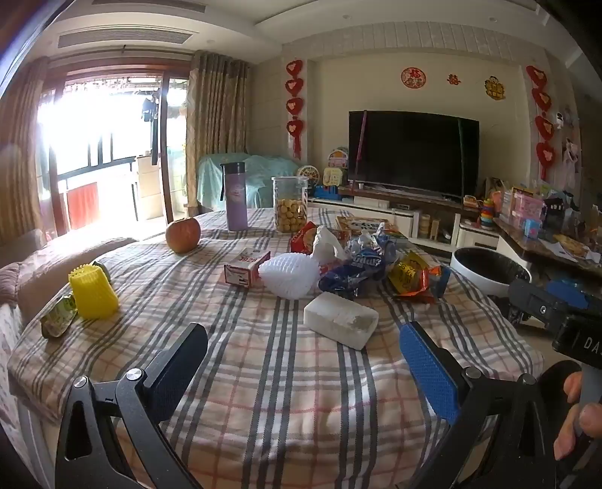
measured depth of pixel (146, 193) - 2.16 metres
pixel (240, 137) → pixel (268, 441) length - 3.12 metres
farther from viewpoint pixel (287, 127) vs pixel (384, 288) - pixel (287, 127)
